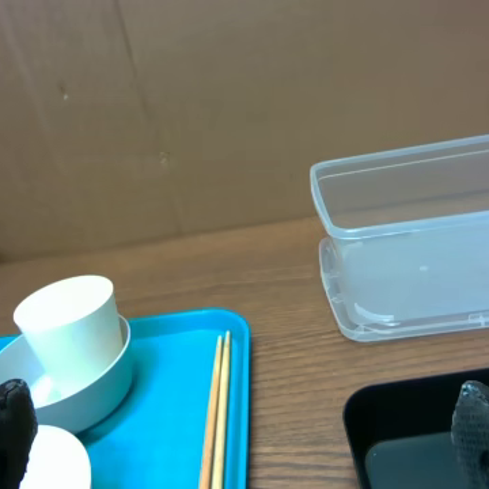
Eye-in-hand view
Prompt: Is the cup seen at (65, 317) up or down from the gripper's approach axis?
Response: down

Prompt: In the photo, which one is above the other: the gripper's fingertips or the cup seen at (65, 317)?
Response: the cup seen at (65, 317)

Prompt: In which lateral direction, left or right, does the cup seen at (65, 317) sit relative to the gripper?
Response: left

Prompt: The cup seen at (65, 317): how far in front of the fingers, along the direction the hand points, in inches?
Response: about 8.4 inches

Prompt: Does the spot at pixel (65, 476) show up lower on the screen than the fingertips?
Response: yes

